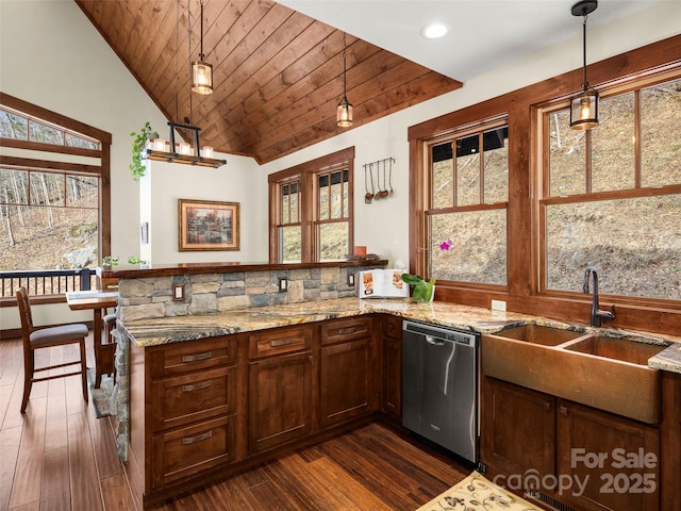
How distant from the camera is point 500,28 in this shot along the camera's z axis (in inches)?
93.0

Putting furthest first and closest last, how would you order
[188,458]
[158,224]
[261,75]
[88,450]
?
[158,224], [261,75], [88,450], [188,458]

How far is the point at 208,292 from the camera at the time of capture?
8.72 ft

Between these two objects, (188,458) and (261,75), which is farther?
(261,75)

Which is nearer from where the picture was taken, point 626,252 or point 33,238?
point 626,252

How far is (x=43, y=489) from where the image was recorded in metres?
2.16

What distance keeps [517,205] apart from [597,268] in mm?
664

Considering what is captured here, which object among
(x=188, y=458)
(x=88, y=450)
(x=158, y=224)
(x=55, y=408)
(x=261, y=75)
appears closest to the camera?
(x=188, y=458)

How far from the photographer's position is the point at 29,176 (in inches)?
229

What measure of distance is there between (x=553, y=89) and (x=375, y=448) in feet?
9.01

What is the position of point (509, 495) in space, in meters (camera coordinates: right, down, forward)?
(0.95, 1.35, 2.12)

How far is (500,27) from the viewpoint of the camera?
235cm

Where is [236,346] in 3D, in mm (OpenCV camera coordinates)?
(-624, 547, 2271)

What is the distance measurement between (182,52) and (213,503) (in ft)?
16.4

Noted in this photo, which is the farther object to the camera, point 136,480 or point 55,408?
point 55,408

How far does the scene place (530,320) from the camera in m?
2.50

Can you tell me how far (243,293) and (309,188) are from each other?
2524 millimetres

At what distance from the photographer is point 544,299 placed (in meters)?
2.63

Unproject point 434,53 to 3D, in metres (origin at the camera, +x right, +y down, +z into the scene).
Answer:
(0.67, -1.43, 2.68)

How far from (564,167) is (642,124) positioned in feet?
1.55

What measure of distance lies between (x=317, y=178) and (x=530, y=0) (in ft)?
10.7

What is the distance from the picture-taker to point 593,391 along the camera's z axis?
1767mm

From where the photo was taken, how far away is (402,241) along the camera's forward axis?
3.68 m
